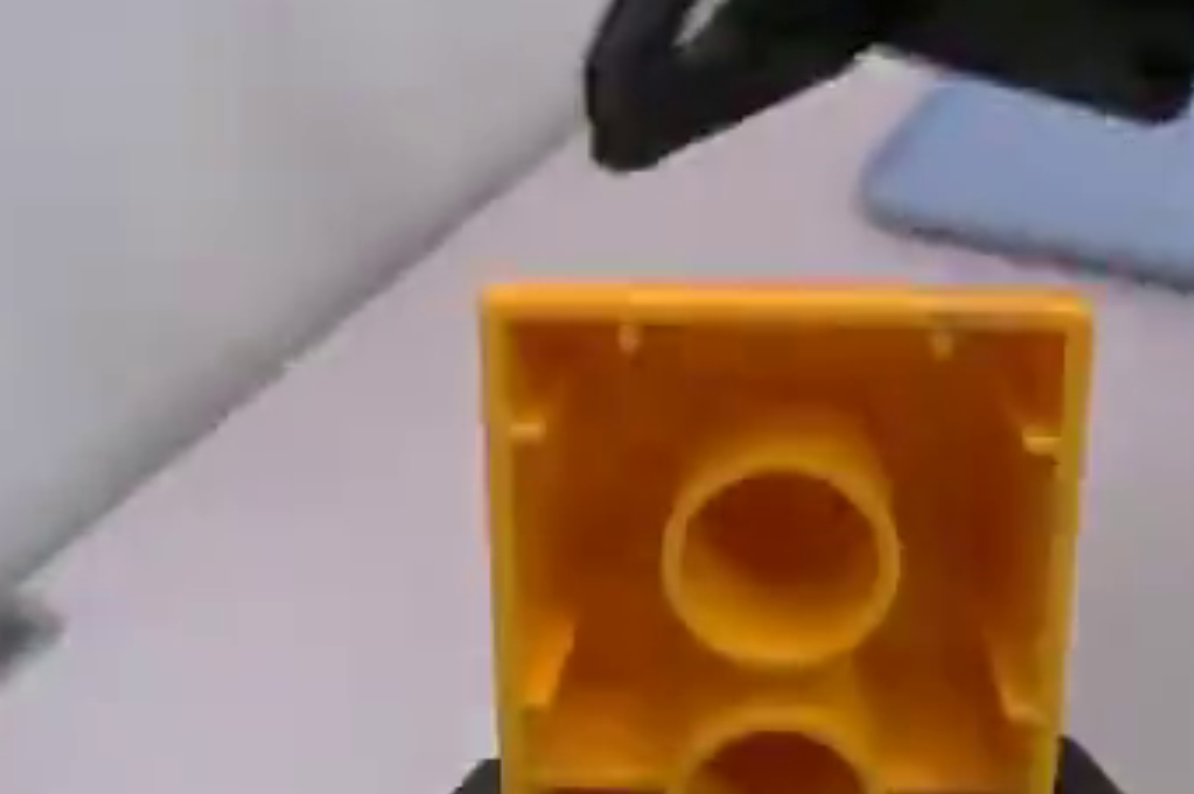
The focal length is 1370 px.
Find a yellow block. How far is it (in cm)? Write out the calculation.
Position in the image: (786, 505)
Opposite edges: (502, 717), (1059, 717)
Apparent size = 1059 − 502 = 557 px
Physical size ≈ 3.2 cm
Distance from the camera = focal length × physical size / apparent size = 1370 × 3.2 / 557 = 7.9 cm
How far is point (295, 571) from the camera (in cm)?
46.3
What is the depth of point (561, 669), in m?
0.083
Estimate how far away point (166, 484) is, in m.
0.504
